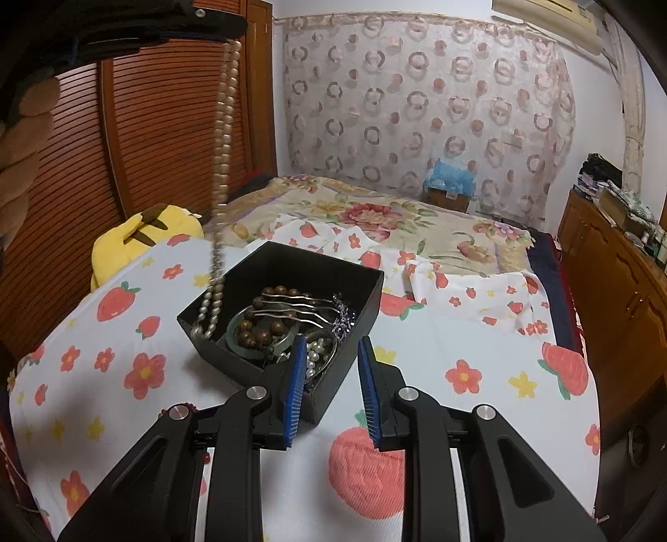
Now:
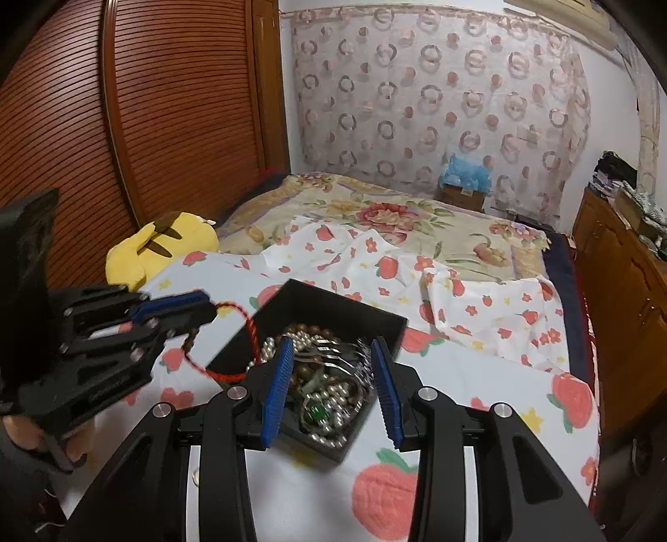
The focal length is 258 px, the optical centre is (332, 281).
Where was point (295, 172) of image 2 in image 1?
[282, 175]
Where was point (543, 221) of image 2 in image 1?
[528, 224]
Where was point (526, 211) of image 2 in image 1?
[510, 214]
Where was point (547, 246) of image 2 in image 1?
[531, 244]
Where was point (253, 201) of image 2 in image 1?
[239, 200]
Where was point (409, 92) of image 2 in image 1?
[396, 98]
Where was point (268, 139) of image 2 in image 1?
[256, 141]
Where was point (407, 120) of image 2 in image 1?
[393, 126]
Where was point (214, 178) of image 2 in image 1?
[202, 176]
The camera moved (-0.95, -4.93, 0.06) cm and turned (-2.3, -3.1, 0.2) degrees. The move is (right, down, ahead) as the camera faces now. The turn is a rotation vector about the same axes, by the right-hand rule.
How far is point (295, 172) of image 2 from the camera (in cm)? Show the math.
In image 1: (282, 175)
Lens distortion: too large to triangulate
Depth ~ 226.8 cm
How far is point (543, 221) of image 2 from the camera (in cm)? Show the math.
In image 1: (528, 224)
Lens distortion: too large to triangulate
Depth ~ 140.0 cm
